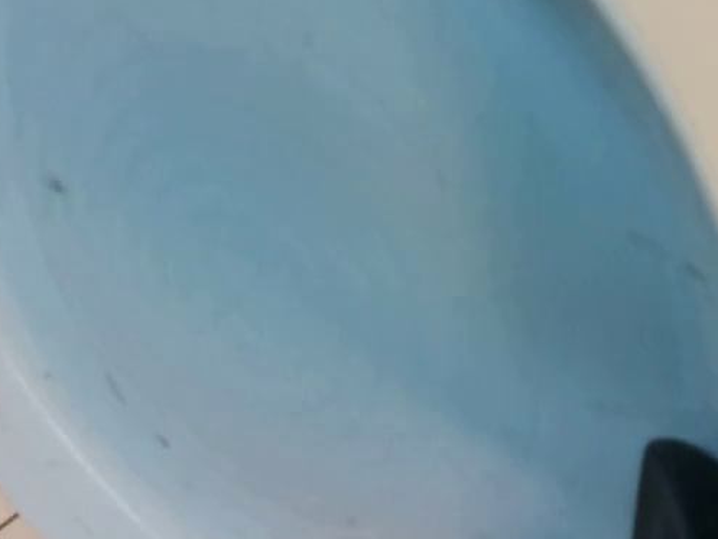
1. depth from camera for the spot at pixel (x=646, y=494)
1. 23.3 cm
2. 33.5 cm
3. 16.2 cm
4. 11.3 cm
4
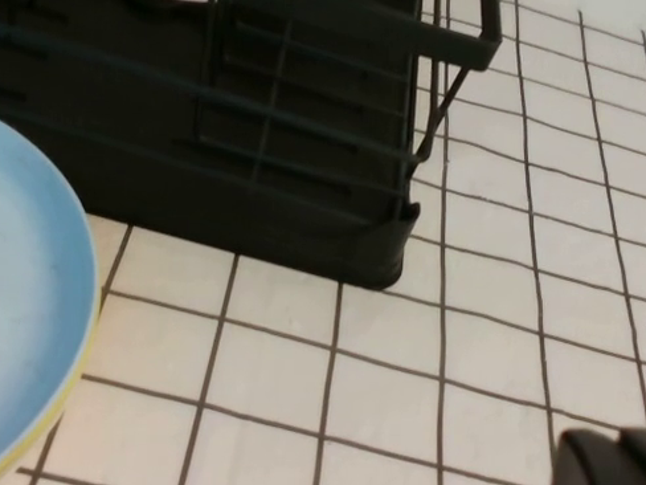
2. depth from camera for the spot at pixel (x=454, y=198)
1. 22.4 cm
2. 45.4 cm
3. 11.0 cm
2
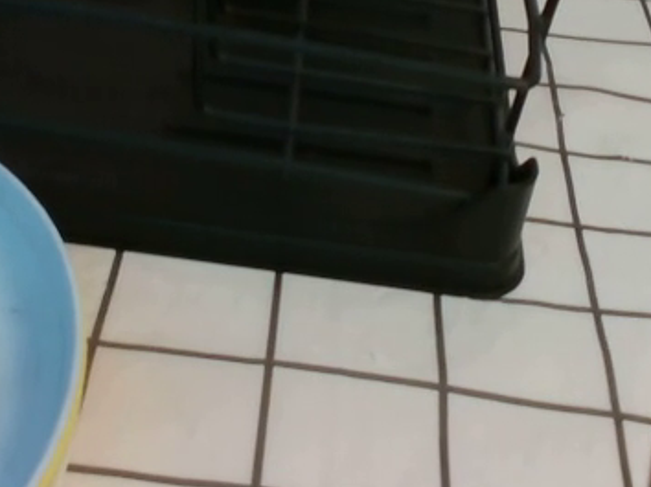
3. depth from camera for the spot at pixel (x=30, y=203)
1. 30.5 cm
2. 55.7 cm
1
